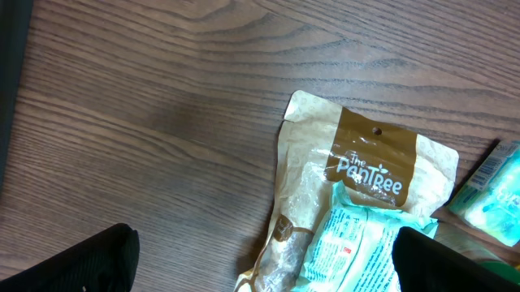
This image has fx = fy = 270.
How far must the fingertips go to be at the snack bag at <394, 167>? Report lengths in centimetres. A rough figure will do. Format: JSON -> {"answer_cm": 16}
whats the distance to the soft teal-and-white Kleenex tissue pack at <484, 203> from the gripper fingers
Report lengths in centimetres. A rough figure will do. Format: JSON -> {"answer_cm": 22}
